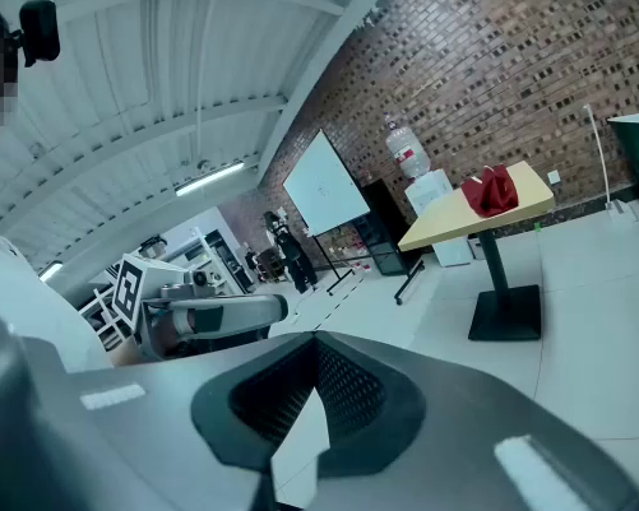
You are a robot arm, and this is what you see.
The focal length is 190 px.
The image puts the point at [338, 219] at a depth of 2.06 meters.
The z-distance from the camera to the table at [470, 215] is 0.61 meters.
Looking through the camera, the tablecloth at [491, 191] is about 0.50 meters away.
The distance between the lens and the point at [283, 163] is 3.13 meters.
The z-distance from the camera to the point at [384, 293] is 1.96 meters.
